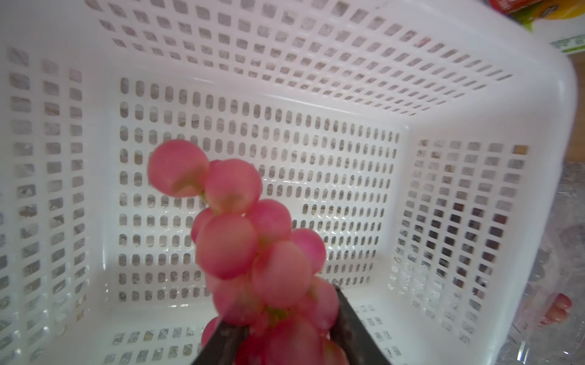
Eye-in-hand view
For the spot at pixel x=99, y=103 and the spot at pixel x=323, y=171, which is farther from the camera?
A) the spot at pixel x=323, y=171
B) the spot at pixel x=99, y=103
A
Give the depth of the spot at pixel x=392, y=167 relative to the camera.
A) 9.1 inches
B) 14.7 inches
A
How far does the spot at pixel x=49, y=194 lie from the point of view of this shot?
A) 1.7 inches
B) 2.7 inches
C) 7.2 inches
D) 4.4 inches
D
